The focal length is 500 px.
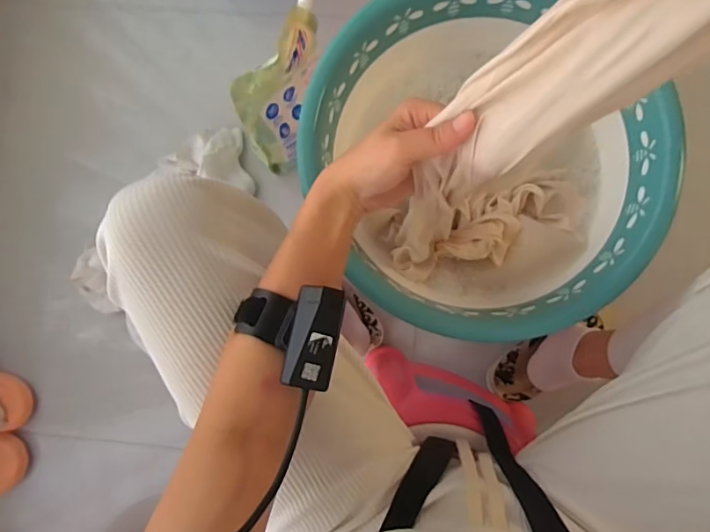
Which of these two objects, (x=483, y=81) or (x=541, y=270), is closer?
(x=483, y=81)

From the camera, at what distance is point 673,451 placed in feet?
1.373

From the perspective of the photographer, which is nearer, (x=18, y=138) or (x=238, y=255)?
(x=238, y=255)

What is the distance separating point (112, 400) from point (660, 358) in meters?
0.885

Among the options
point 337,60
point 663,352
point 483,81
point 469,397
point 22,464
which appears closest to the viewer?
point 483,81

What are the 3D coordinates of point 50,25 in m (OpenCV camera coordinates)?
(-0.575, -0.456, 0.960)

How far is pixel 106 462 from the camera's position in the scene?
0.924 metres

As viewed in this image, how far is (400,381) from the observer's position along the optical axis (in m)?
0.692

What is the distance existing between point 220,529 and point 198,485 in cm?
4.0

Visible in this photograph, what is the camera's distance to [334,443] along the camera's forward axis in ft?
1.470

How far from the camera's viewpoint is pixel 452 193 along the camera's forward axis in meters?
0.393

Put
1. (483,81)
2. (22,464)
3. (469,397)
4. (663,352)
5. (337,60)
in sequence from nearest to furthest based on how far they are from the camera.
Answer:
1. (483,81)
2. (663,352)
3. (337,60)
4. (469,397)
5. (22,464)

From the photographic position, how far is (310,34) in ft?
2.306

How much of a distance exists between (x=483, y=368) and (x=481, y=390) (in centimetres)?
4.4

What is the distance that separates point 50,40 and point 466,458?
1.046 meters

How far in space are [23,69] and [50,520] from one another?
2.682 ft

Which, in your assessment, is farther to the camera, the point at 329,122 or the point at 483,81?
the point at 329,122

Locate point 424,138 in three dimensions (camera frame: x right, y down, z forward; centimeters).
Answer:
(4.8, -8.7, 33.9)

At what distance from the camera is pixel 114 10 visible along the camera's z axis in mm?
1037

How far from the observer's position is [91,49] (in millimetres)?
1028

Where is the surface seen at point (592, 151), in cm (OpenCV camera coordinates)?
(27.6, -13.1, 56.9)

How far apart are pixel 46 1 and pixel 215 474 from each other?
102.2 cm

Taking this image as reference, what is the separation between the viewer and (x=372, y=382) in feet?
1.619
